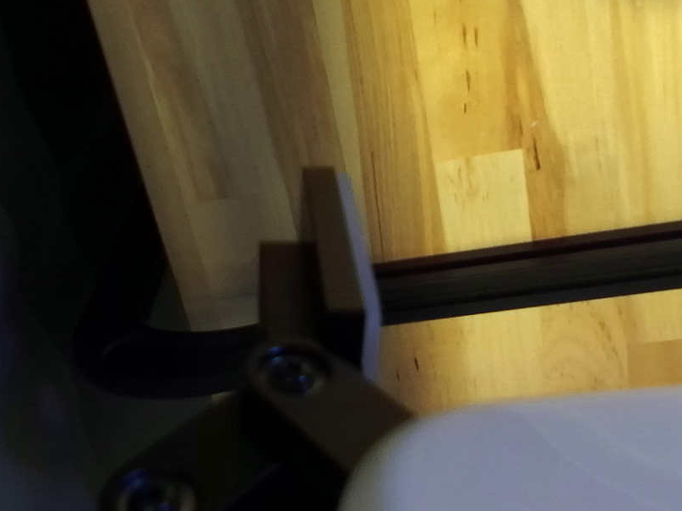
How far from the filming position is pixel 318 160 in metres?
0.37

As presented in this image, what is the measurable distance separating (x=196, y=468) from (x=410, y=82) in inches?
10.64

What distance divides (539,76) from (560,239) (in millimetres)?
73

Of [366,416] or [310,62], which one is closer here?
[366,416]

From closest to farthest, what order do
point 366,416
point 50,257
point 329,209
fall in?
point 366,416
point 329,209
point 50,257

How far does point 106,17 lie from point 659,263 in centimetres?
23.7

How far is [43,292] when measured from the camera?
476 millimetres

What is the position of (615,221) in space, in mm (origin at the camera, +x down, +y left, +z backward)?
(-14, -110, -382)

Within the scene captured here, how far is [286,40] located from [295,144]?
0.04 metres

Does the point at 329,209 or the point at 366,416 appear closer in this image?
the point at 366,416

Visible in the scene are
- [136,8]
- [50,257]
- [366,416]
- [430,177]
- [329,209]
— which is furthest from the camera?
[50,257]

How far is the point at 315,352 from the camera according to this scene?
107mm

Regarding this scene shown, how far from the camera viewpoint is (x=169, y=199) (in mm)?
374

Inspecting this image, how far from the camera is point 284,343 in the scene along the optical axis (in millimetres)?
109

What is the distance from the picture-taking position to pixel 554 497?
0.242 ft

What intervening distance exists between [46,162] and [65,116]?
2.9 centimetres

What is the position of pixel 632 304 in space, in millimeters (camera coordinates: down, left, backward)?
(20, -123, -405)

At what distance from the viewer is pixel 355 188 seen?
373mm

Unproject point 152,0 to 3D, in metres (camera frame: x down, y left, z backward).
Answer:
(-0.097, 0.071, -0.331)

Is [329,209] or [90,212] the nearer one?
[329,209]

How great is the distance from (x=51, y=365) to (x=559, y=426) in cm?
43.6

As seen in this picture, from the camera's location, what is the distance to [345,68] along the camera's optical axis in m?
0.35

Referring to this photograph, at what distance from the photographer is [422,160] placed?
0.37 meters
